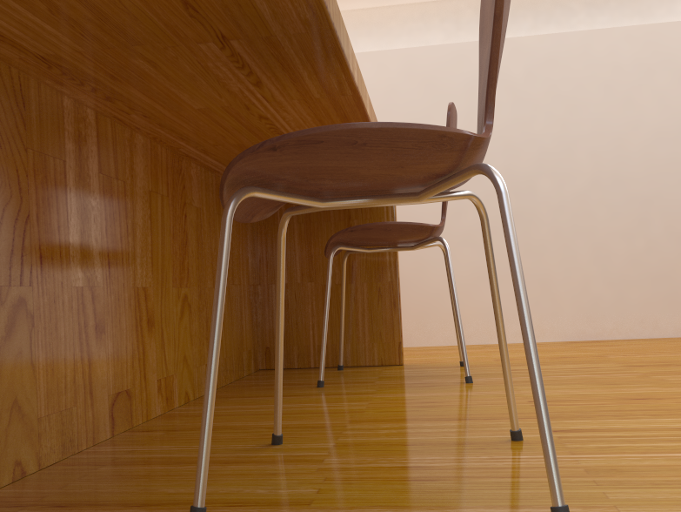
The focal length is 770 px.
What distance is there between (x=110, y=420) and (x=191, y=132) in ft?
1.89

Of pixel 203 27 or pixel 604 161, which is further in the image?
pixel 604 161

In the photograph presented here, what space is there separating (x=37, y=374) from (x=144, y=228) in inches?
19.5

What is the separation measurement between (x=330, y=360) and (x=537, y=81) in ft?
4.84

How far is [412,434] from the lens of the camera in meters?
1.21

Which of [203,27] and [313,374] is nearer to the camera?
[203,27]

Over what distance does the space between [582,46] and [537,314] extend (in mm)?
1060

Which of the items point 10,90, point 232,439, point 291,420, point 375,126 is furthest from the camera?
point 291,420

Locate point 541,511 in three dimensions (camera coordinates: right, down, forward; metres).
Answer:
(0.20, 0.25, 0.77)

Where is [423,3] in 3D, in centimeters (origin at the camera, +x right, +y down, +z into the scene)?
(35, -109, 339)

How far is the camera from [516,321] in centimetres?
306

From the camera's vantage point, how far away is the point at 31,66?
41.3 inches

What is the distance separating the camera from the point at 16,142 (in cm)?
105

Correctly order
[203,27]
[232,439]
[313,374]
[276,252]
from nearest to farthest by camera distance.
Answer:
1. [203,27]
2. [232,439]
3. [313,374]
4. [276,252]

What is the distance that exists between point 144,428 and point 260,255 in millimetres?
1099

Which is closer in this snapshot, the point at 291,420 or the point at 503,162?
the point at 291,420

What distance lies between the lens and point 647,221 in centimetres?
302

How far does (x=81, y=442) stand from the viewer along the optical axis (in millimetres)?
1181

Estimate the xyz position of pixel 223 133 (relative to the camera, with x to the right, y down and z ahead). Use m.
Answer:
(-0.23, -0.24, 1.54)

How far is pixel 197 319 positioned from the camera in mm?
1811

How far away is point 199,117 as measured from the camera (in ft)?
4.57

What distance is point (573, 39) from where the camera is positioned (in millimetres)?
3086

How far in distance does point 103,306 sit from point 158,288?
27 centimetres
